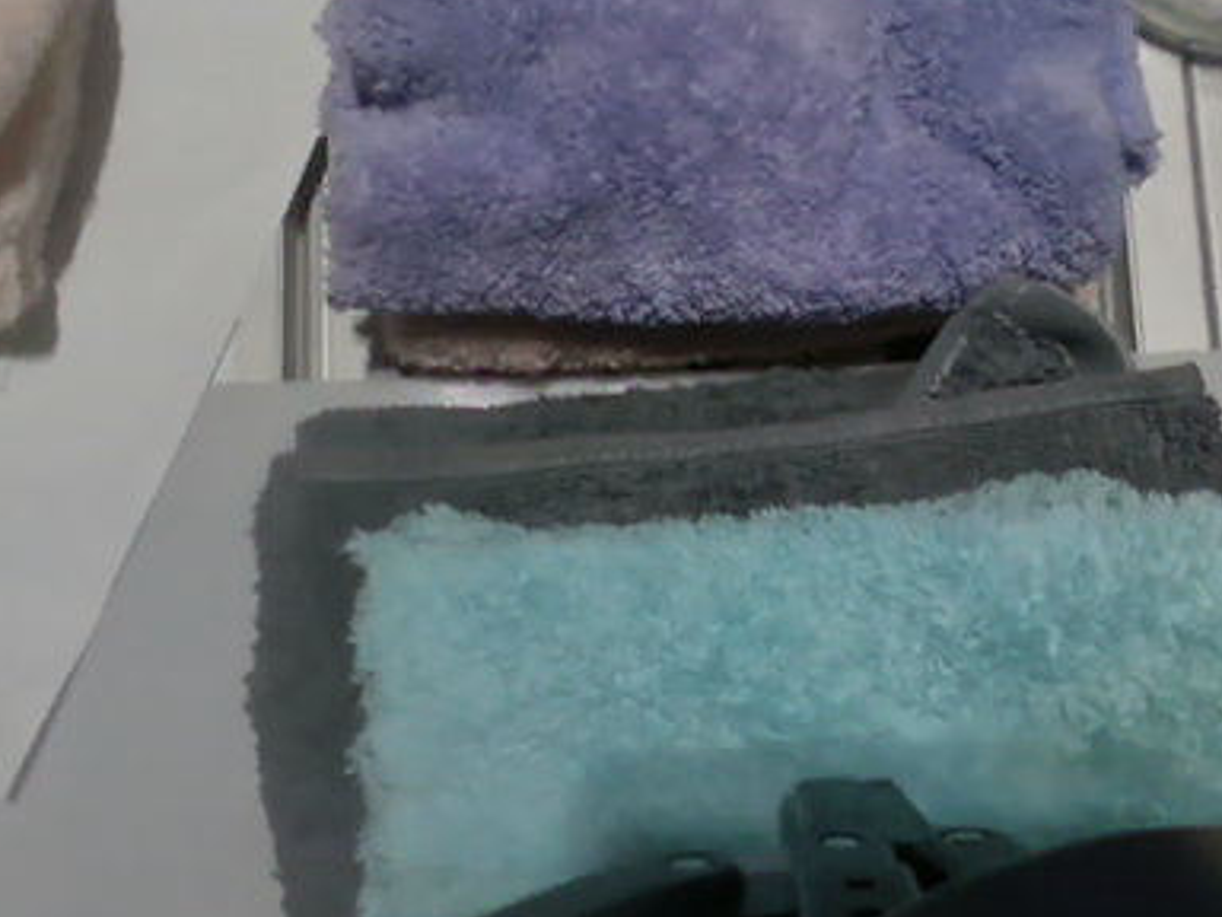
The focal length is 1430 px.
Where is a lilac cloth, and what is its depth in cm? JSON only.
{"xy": [695, 113], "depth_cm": 26.3}
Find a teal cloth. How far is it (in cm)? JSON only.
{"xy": [984, 644], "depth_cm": 23.2}
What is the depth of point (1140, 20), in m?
0.334
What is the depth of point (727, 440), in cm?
27.3
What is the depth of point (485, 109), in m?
0.264
